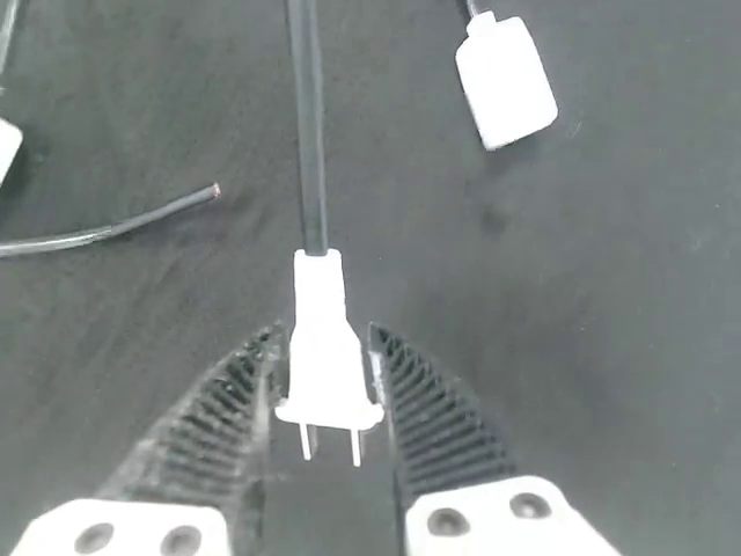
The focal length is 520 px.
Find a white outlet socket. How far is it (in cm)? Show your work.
Position in the image: (506, 79)
Edge pixels: (464, 89), (541, 61)
Apparent span = sqrt((541 - 464)^2 + (89 - 61)^2) = 82 px
Real span: about 3.8 cm
Depth = focal length * real span / apparent span = 520 * 3.8 / 82 = 24.1 cm
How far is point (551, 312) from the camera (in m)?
0.272
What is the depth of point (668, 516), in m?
0.295
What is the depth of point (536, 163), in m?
0.265
